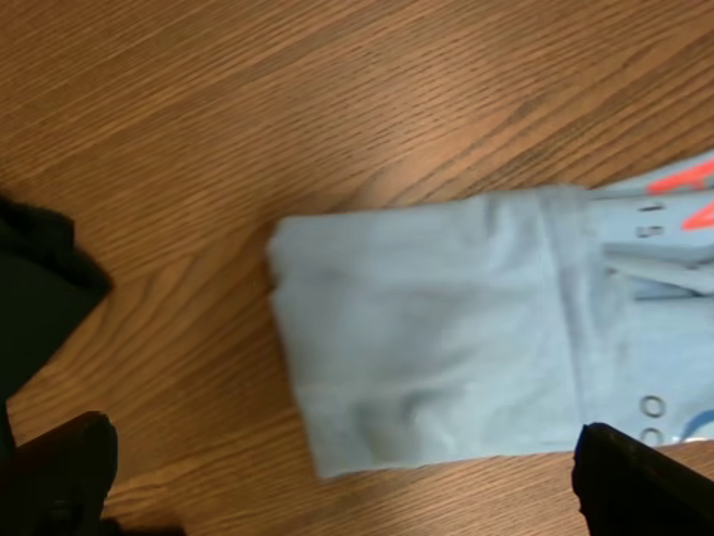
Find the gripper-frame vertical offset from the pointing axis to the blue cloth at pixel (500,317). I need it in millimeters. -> Move 85mm down.
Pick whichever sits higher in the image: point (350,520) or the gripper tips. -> In the image, the gripper tips appear higher than point (350,520).
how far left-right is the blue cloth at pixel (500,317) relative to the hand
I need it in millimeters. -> Around 94mm right.
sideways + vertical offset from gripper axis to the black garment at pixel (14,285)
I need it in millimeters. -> It's 194mm left and 59mm down.
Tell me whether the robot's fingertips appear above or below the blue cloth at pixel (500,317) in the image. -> In the image, the robot's fingertips are below the blue cloth at pixel (500,317).
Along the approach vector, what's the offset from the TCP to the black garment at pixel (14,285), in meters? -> Roughly 0.174m ahead of the tips.
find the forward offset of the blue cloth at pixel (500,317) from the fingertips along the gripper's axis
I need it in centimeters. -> Estimated 18.2cm.
